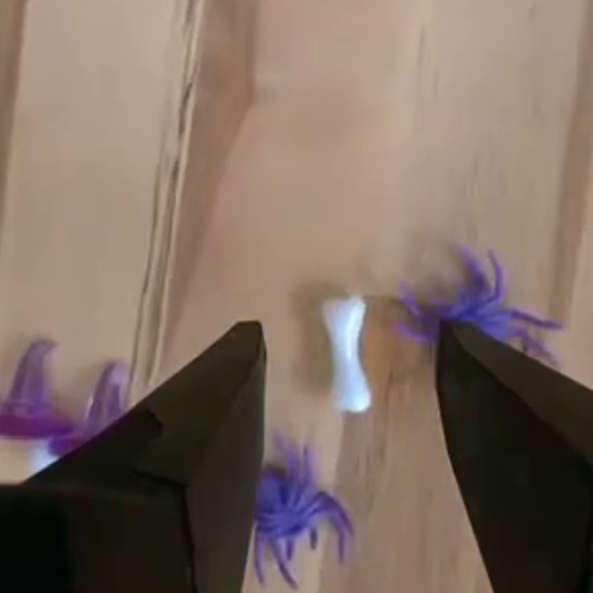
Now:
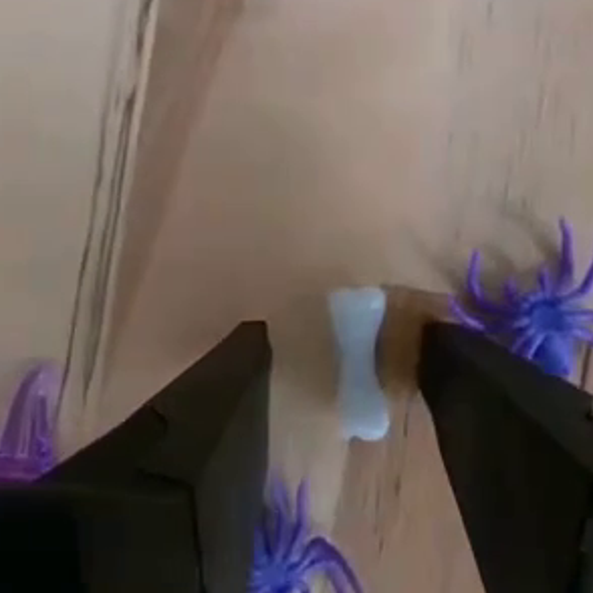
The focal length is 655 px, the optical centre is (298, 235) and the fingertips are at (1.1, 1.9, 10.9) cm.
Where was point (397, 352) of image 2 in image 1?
[375, 345]
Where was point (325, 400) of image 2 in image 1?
[322, 380]
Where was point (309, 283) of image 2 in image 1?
[308, 295]
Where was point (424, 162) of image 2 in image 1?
[391, 201]
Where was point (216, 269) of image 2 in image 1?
[240, 287]
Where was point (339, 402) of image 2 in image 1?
[333, 382]
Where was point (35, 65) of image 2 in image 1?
[108, 146]
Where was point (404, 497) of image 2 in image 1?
[388, 459]
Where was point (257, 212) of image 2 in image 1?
[268, 244]
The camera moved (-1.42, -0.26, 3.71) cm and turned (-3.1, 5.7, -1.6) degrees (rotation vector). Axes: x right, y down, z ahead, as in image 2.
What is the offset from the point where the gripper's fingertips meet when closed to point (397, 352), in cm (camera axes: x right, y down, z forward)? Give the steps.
Same point in image 1: (375, 345)
Lens distortion: small
Without the rotation = (375, 345) rotated by (3.1, -5.7, 1.6) degrees = (307, 309)
Disparity in x = 307 - 397 = -90 px
Pixels from centre = 307 - 298 = 9 px
Depth = (focal length * move right - pixels from centre * move ahead) / disparity = (655 * (-1.42) - 9 * 3.71) / (-90) = (-930.1 - 33.39) / (-90) = -963.49 / (-90) = 10.7 cm
Right of the camera = (x - centre x) * depth / focal length = (397 - 298) * 10.7 / 655 = 1.6 cm
Down from the camera = (y - centre y) * depth / focal length = (352 - 235) * 10.7 / 655 = 1.9 cm
Offset = (right, down, depth) - fingertips = (1.6, 1.9, 10.7) - (1.1, 1.9, 10.9) = (0.5, 0.0, -0.2) cm
Would closing now pinch that exact spot? yes
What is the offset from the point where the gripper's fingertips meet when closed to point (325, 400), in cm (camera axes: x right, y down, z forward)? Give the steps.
Same point in image 1: (322, 380)
Lens distortion: small
Without the rotation = (322, 380) rotated by (3.1, -5.7, 1.6) degrees = (253, 343)
Disparity in x = 253 - 325 = -72 px
Pixels from centre = 253 - 298 = -45 px
Depth = (focal length * move right - pixels from centre * move ahead) / disparity = (655 * (-1.42) - (-45) * 3.71) / (-72) = (-930.1 - (-166.95)) / (-72) = -763.15 / (-72) = 10.6 cm
Right of the camera = (x - centre x) * depth / focal length = (325 - 298) * 10.6 / 655 = 0.4 cm
Down from the camera = (y - centre y) * depth / focal length = (400 - 235) * 10.6 / 655 = 2.7 cm
Offset = (right, down, depth) - fingertips = (0.4, 2.7, 10.6) - (1.1, 1.9, 10.9) = (-0.7, 0.8, -0.3) cm
Would closing now pinch that exact spot? yes
